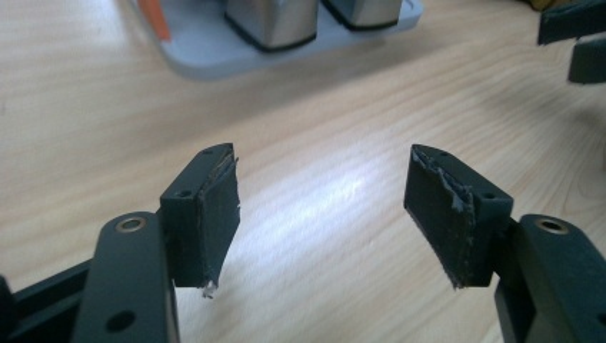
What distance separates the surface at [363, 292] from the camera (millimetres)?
145 millimetres
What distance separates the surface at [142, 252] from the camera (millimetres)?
63 millimetres
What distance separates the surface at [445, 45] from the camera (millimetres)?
285 millimetres
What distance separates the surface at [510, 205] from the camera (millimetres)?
72 millimetres
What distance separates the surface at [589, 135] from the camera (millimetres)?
251 millimetres
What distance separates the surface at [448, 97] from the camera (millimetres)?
241 millimetres
